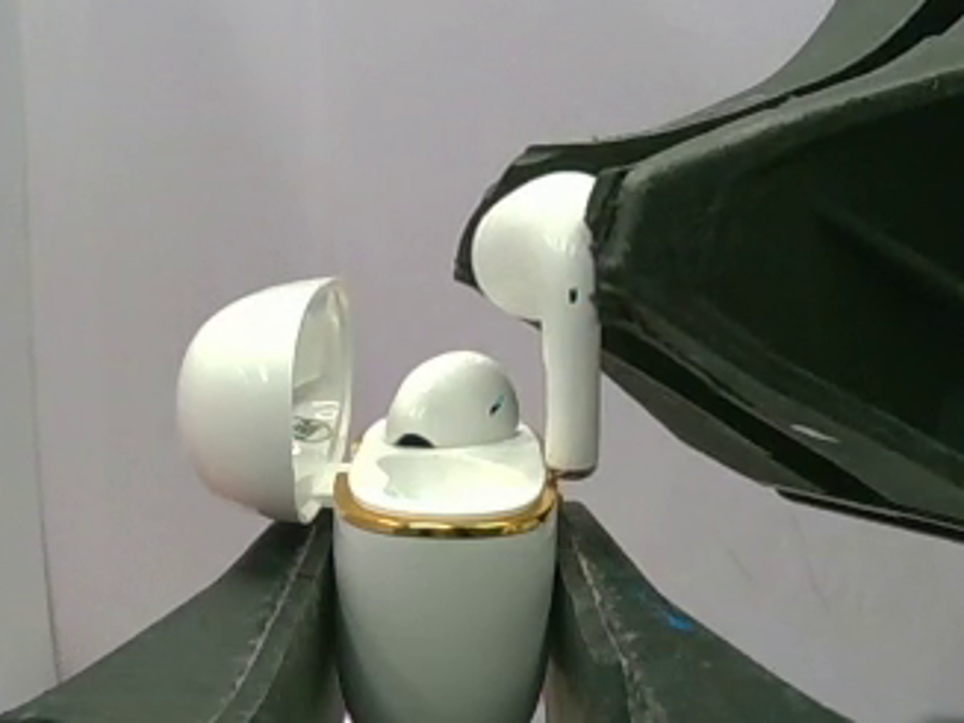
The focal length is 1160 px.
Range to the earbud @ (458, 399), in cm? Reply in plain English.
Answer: 12 centimeters or so.
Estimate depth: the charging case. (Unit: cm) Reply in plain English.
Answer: 11 centimeters from the camera.
